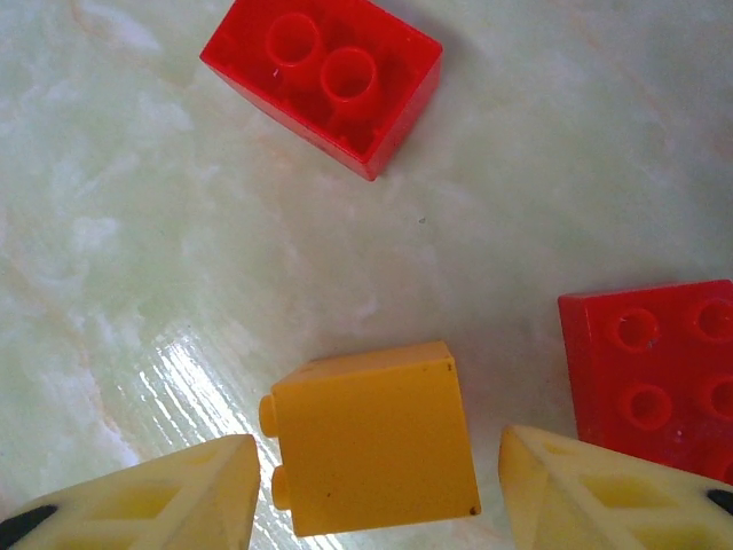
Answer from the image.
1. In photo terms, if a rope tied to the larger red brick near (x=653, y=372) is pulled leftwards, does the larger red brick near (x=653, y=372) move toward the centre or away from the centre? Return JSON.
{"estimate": "toward the centre"}
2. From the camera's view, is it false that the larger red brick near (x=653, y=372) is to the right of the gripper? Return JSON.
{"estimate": "no"}
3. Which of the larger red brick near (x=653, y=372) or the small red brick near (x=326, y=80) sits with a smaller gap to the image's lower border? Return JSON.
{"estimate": "the larger red brick"}
